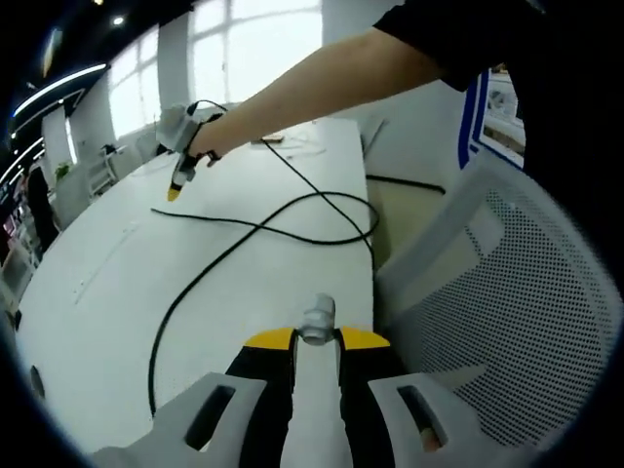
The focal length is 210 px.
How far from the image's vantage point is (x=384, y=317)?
9.85 inches

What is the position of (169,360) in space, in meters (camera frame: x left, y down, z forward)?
(0.185, 0.158, 0.175)

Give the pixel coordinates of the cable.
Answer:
[256, 227]

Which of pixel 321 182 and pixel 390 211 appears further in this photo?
pixel 390 211

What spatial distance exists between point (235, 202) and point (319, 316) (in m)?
0.42

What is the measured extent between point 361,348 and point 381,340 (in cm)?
1.3

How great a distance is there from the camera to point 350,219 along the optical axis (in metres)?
0.41

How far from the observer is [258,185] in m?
0.52

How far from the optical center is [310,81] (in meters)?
0.19

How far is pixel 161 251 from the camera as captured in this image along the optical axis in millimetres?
323

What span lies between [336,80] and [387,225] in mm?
1576

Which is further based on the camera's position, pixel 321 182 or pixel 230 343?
pixel 321 182

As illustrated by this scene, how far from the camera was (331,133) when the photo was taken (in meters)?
1.06

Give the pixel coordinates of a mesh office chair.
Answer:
(488, 292)

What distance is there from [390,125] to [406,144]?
11.10 inches

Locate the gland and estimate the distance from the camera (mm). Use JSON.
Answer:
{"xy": [317, 321], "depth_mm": 111}

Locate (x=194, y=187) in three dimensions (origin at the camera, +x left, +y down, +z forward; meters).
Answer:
(0.362, -0.143, 0.529)

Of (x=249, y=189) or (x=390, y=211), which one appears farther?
(x=390, y=211)

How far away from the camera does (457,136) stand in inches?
67.57

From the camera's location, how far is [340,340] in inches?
3.64
